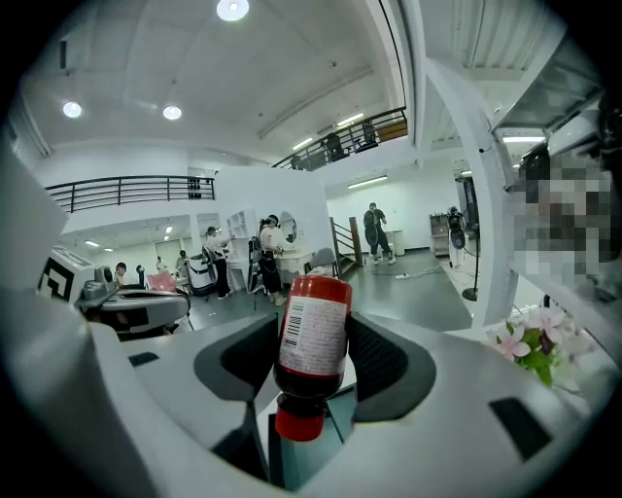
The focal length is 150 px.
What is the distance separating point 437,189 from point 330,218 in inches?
133.11

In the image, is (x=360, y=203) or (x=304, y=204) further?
(x=360, y=203)

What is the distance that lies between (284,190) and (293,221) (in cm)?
62.7

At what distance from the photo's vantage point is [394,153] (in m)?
2.79

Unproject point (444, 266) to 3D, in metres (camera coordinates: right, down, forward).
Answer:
(2.725, 0.460, 2.470)

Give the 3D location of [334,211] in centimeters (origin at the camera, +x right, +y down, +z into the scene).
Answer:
(70.6, -113.1, 488.9)

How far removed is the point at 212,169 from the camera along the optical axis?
493.5 centimetres

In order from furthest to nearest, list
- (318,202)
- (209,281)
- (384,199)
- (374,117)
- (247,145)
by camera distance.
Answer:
(247,145) → (384,199) → (209,281) → (374,117) → (318,202)

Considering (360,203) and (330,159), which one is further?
(360,203)

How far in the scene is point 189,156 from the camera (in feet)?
13.12

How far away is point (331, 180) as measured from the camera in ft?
13.03

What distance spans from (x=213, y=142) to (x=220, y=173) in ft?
6.66

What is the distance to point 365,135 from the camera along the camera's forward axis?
312.1cm

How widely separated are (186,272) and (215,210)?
229.2 centimetres

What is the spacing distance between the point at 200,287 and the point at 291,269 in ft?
9.26

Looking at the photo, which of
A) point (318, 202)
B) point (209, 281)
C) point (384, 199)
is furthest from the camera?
point (384, 199)

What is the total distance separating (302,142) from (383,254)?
6489 mm

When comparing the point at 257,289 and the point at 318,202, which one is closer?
the point at 318,202

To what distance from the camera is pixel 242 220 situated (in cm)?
326.1

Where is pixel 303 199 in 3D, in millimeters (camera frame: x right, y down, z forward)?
(-178, -790, 2516)

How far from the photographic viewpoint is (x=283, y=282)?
123.42 inches

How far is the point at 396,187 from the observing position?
3810 millimetres

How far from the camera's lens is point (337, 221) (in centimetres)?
488.0
